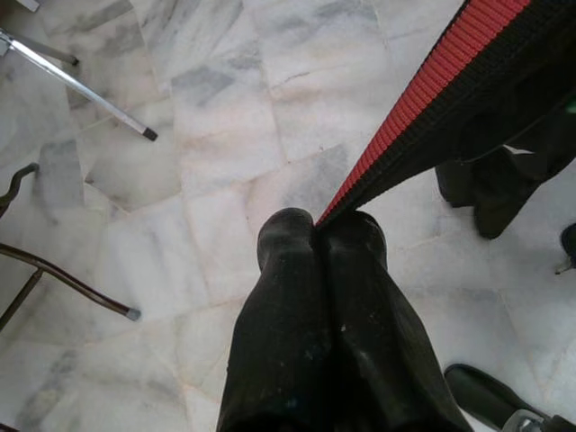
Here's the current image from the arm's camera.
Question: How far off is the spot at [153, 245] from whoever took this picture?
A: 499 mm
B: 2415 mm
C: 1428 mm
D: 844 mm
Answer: D

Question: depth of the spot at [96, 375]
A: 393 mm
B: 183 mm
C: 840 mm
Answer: C

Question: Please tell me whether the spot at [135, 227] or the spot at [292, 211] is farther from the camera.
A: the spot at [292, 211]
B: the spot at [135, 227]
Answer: B

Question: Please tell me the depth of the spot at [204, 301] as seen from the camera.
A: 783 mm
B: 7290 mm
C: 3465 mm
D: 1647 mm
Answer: A

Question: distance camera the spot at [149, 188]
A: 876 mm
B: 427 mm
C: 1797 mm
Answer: A

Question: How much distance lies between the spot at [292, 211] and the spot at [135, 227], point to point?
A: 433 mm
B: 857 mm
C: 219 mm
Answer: B

